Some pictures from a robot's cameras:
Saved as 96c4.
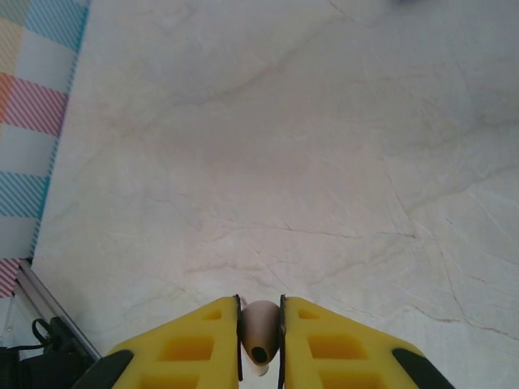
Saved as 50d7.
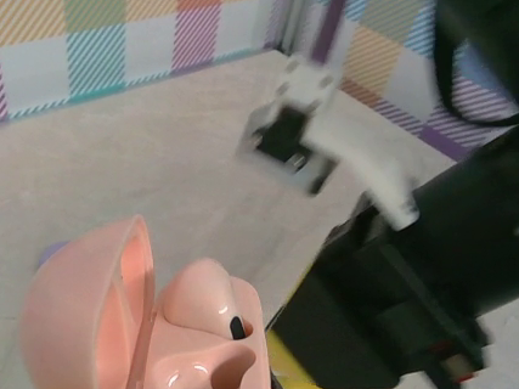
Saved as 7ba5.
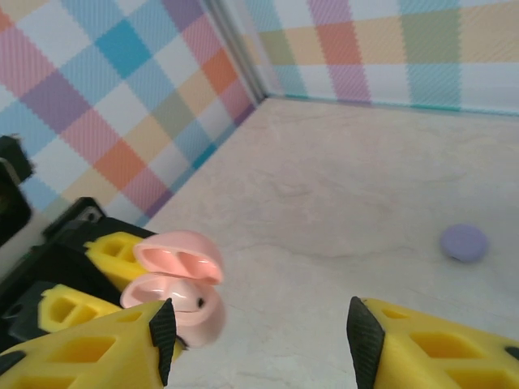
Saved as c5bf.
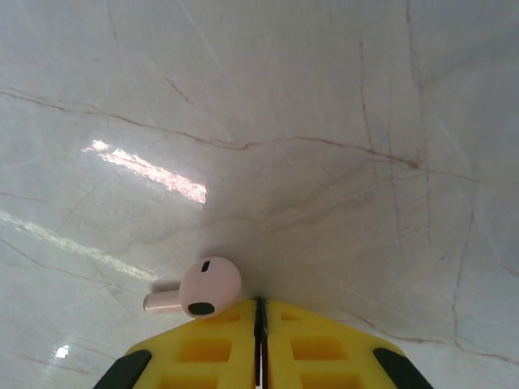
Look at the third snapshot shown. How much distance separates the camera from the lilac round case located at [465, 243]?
About 388 mm.

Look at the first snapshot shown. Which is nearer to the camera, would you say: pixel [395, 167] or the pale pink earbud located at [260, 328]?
The pale pink earbud located at [260, 328].

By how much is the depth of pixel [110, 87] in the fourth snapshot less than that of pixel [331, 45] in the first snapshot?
197 mm.

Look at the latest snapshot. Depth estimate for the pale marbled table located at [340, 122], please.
About 66 mm.

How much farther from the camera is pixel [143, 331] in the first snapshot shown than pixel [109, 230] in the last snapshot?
290 mm.

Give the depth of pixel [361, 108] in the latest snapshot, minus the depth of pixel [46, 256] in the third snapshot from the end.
-356 mm.

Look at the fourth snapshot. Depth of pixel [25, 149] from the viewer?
About 78 mm.

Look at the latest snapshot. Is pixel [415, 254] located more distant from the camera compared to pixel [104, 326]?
No.

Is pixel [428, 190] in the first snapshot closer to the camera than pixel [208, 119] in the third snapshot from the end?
Yes.

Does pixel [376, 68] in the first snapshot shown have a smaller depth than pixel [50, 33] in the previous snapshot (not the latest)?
Yes.

